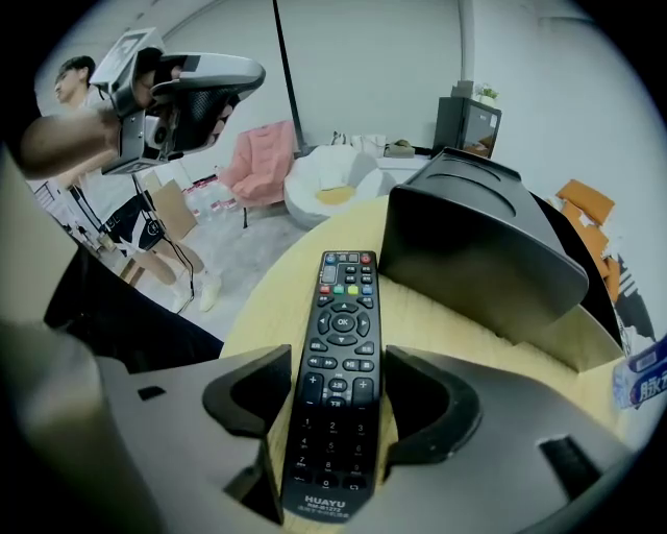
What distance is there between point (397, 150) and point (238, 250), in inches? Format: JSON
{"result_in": 72.7}
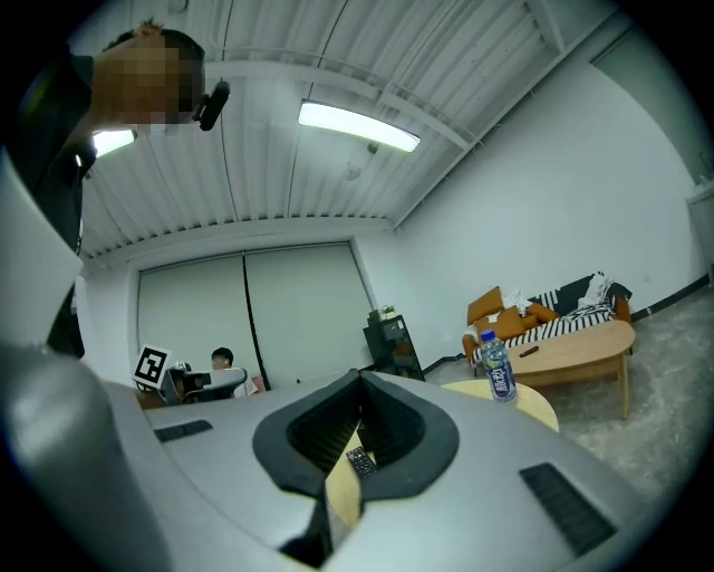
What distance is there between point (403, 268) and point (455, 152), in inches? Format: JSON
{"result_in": 80.0}
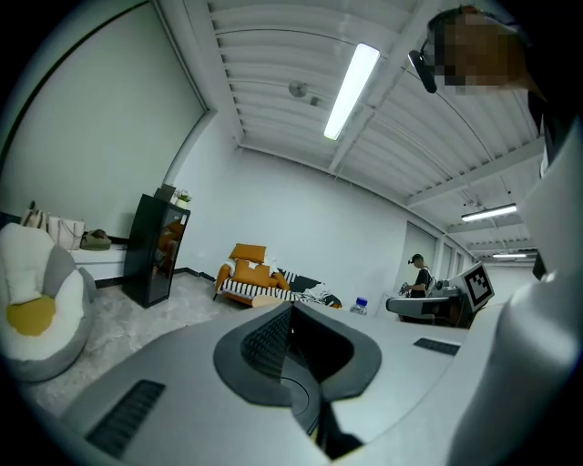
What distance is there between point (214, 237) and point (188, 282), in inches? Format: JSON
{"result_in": 35.9}
